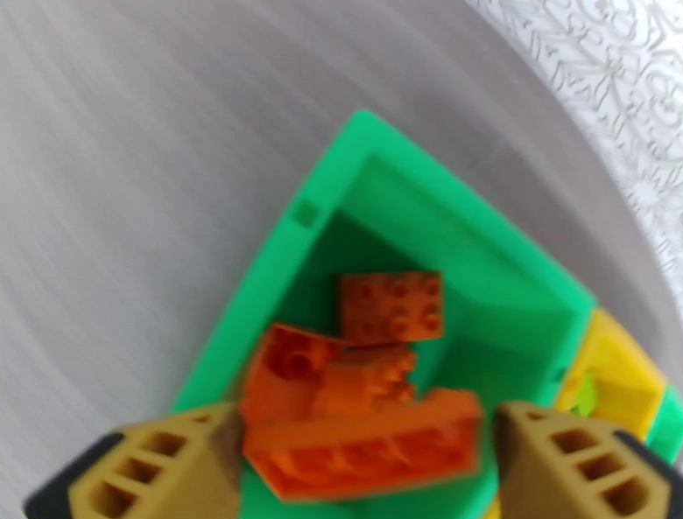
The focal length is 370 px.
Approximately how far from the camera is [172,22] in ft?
0.509

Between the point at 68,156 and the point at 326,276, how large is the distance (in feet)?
0.508

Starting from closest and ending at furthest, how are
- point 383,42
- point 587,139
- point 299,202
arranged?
1. point 299,202
2. point 383,42
3. point 587,139

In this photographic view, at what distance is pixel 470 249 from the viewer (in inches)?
5.11

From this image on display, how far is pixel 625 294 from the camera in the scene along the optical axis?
237mm

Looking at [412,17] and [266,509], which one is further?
[412,17]

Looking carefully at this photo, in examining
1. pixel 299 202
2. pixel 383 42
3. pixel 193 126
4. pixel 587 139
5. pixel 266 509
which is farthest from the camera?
pixel 587 139

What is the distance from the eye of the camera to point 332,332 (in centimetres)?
17.3

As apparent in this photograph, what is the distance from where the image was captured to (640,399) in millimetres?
154

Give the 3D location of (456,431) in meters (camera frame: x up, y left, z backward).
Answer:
(-0.045, -0.029, -0.083)

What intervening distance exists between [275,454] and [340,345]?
2.90 inches

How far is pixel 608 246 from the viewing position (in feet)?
0.751

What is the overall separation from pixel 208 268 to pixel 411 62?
16.0 cm

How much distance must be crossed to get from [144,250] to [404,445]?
14.2 centimetres

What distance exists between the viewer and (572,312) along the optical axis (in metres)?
0.123

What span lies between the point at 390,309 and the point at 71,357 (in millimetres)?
169

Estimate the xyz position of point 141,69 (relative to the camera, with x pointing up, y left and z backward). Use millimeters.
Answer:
(101, 110, -153)

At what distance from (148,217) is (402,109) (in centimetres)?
14.4

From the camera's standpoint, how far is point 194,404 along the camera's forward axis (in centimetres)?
8.9

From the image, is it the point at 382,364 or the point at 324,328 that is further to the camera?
the point at 324,328

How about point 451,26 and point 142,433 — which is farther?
point 451,26

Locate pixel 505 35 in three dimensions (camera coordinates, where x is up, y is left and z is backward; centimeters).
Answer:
(17.9, -13.0, -22.7)

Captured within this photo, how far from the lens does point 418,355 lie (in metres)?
0.185
